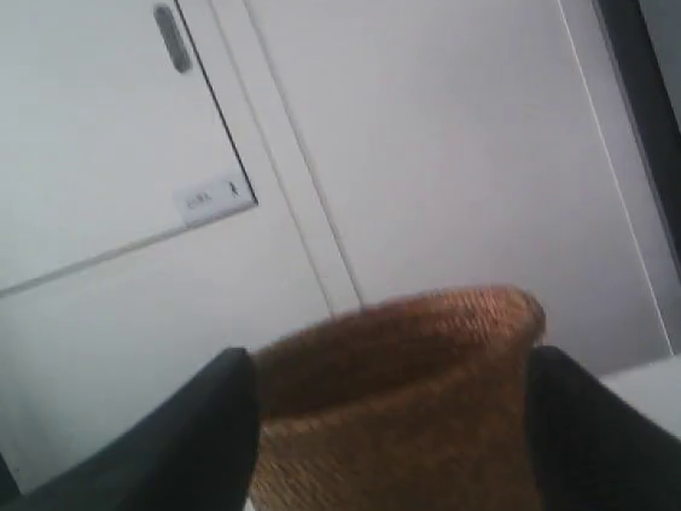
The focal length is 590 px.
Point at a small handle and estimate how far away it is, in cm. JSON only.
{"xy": [172, 39], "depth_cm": 116.6}
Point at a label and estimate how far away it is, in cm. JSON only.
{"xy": [210, 196], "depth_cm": 122.4}
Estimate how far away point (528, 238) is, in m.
1.177
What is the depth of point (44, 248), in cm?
126.2
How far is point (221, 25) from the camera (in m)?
1.165
